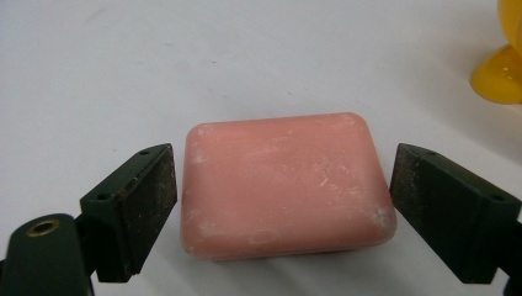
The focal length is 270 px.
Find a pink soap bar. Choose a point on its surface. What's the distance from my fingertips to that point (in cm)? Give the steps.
Where the fingertips would meet: pixel (281, 163), depth ≈ 11.2 cm
Pink soap bar: pixel (287, 194), depth ≈ 8.4 cm
Forward = object depth − fingertip depth = 8.4 − 11.2 = -2.8 cm
Right of the fingertips ≈ 0.0 cm
Down from the fingertips ≈ 0.8 cm
Distance = √(forward² + right² + down²) = √((-2.8)² + 0.0² + 0.8²) = 2.9 cm
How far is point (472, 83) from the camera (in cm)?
15.3
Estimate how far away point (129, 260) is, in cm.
6.6
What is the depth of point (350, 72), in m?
0.163
